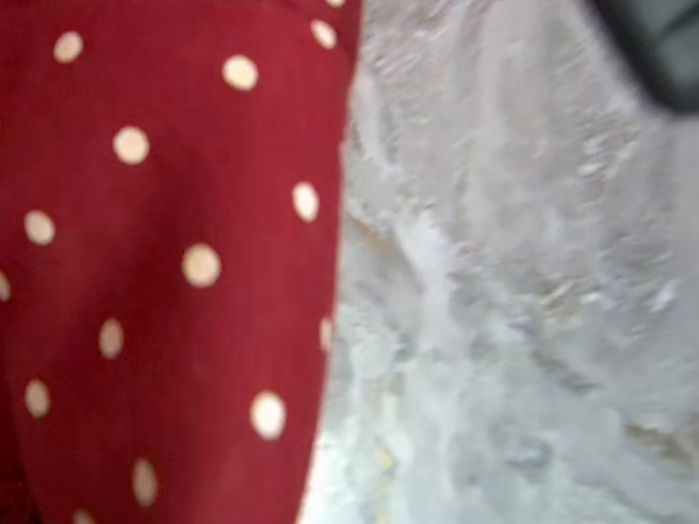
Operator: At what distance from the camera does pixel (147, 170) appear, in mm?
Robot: Roughly 74mm
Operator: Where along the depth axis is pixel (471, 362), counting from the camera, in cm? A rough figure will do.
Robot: Roughly 20cm
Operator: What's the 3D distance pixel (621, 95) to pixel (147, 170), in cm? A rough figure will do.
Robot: Roughly 22cm
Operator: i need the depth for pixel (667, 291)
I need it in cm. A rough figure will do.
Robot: Roughly 25cm
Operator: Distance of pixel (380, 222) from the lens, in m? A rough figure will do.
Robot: Roughly 0.20m
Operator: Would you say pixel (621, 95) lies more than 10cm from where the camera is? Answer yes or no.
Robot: Yes
